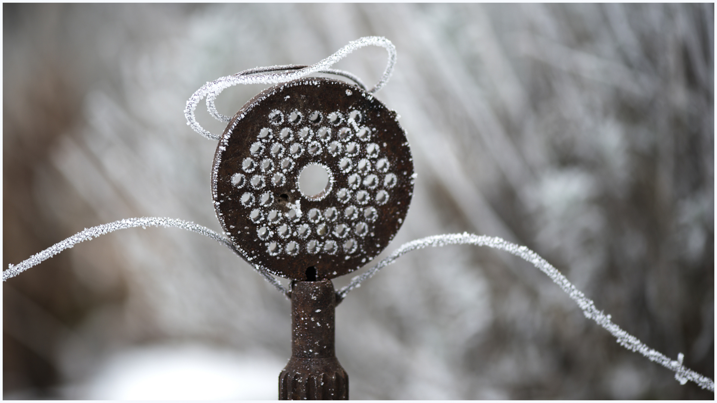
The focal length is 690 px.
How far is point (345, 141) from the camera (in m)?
0.21
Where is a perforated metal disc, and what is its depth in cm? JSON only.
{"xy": [281, 163], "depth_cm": 20.9}
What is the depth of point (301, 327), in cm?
21.9
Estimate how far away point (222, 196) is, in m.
0.20
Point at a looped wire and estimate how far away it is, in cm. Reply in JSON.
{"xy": [285, 77], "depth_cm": 20.5}
